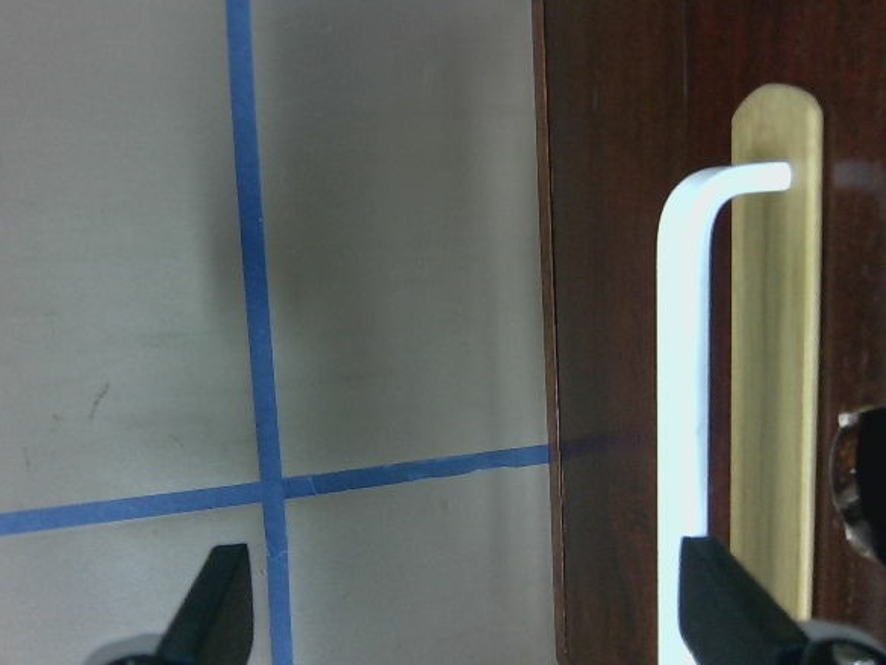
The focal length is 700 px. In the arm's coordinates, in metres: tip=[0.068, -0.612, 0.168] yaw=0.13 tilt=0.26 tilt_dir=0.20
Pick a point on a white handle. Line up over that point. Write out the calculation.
White handle: at (695, 202)
Spot straight below the gripper: (340, 395)
Gap right in the image: about 0.066 m
Gap up in the image: about 0.079 m
Image right, in the arm's axes = (cos(yaw), sin(yaw)) = (cos(0.13), sin(0.13)) = (0.992, 0.130)
Image up, in the arm's axes = (-sin(yaw), cos(yaw)) = (-0.130, 0.992)
Move = gap right * image right + gap up * image up = 0.066 * (0.992, 0.130) + 0.079 * (-0.130, 0.992) = (0.055, 0.087) m
Target = tip + move = (0.068, -0.612) + (0.055, 0.087) = (0.123, -0.525) m
Distance to move = sqrt(0.055^2 + 0.087^2) = 0.103 m
Lined up already (within 0.02 m)? 0.103 >= 0.02, so no
